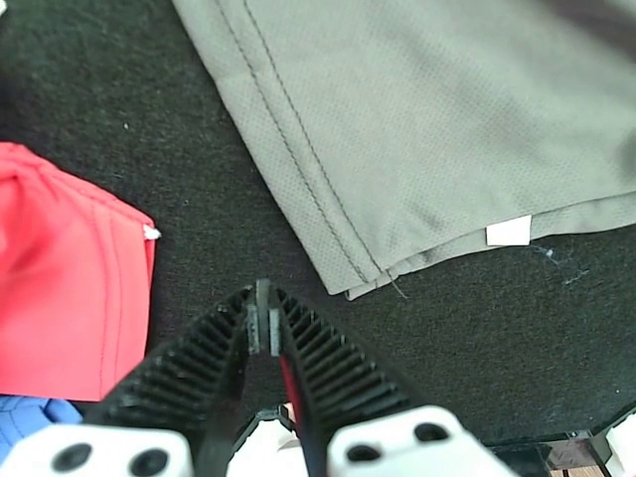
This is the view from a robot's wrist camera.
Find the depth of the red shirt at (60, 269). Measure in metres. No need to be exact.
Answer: Approximately 0.16 meters.
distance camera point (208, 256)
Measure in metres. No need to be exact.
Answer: Approximately 0.17 meters.
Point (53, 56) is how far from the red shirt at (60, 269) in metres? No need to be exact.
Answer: Approximately 0.07 meters.
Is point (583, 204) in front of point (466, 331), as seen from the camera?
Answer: Yes.
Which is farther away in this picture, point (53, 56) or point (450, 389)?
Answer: Point (450, 389).
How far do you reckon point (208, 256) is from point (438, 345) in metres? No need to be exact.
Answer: Approximately 0.11 meters.
